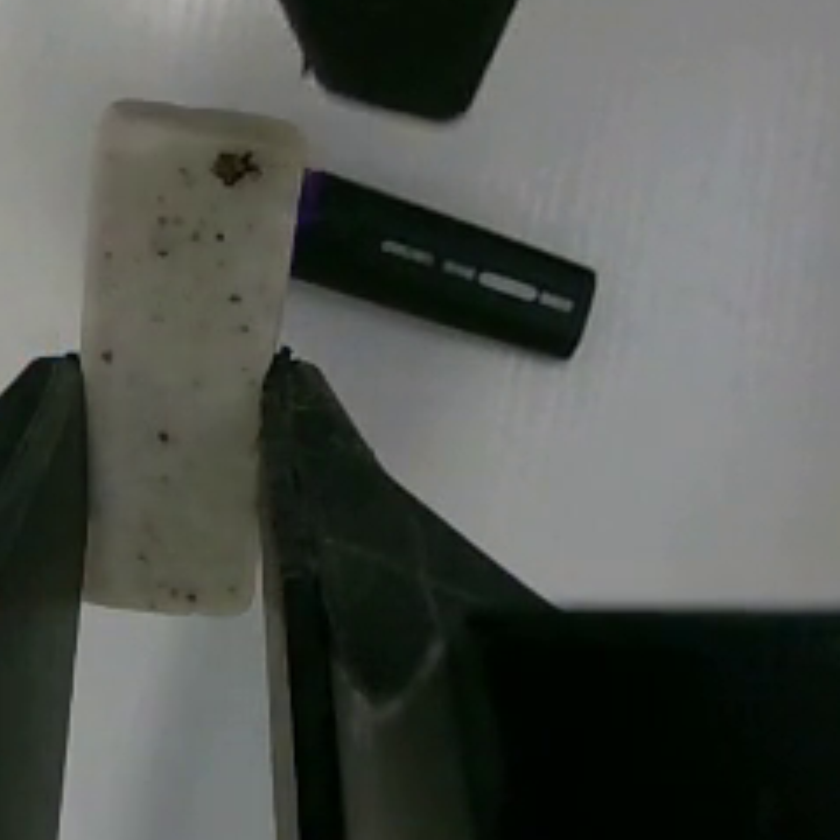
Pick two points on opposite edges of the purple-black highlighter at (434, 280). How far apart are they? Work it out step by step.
Actual size ≈ 2.6 cm
Endpoints: (421, 321), (455, 218)
Size in the image = √((455 - 421)² + (321 - 218)²) = 108 px
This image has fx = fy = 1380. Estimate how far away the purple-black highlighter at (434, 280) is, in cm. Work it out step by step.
Depth = focal length · actual size / size in the image = 1380 · 2.6 / 108 = 33.2 cm
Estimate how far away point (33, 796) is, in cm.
10.9
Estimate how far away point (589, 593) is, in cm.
32.9
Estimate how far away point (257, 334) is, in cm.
13.6
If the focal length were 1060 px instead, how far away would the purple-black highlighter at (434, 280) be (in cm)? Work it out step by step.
Depth = focal length · actual size / size in the image = 1060 · 2.6 / 108 = 25.5 cm
